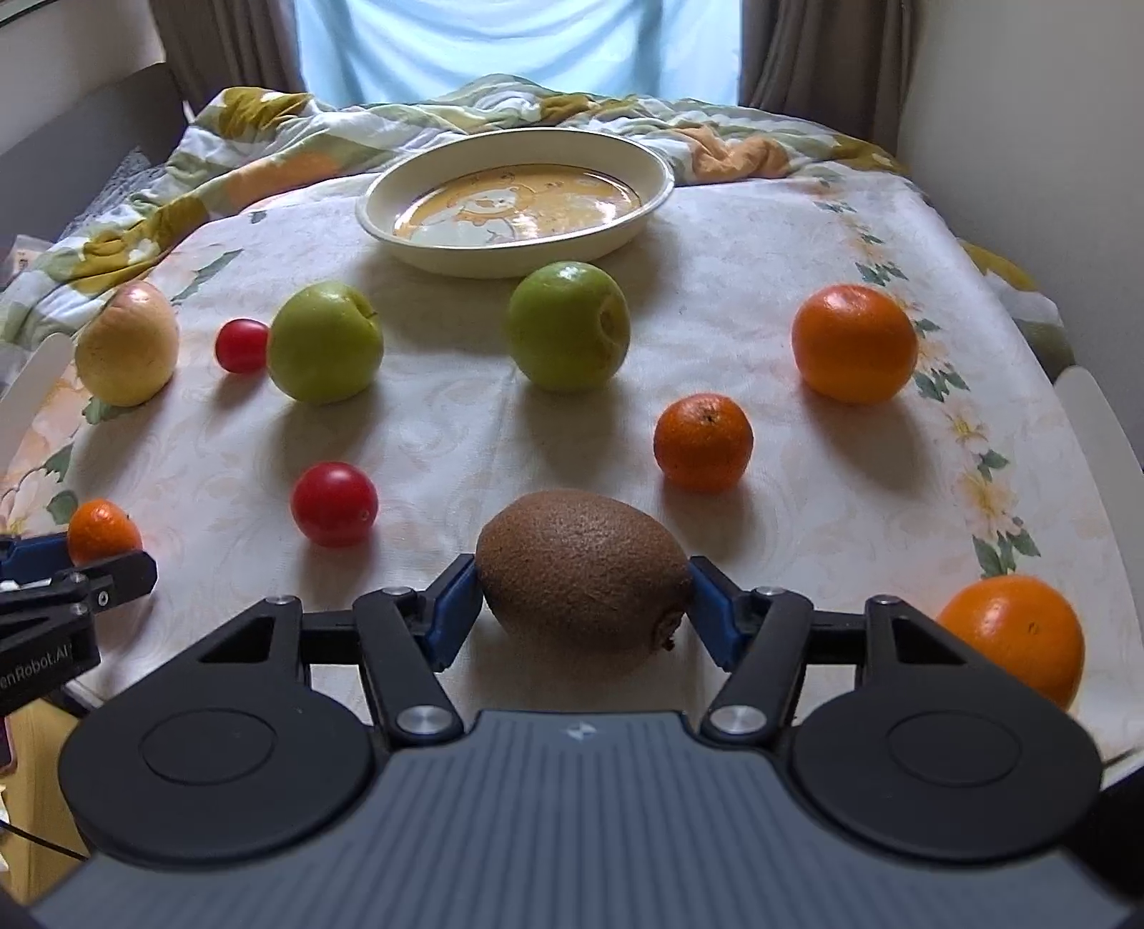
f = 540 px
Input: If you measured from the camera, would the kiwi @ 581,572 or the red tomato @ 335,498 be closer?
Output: the kiwi
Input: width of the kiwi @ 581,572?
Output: 3.9 cm
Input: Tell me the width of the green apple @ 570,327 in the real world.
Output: 4.8 cm
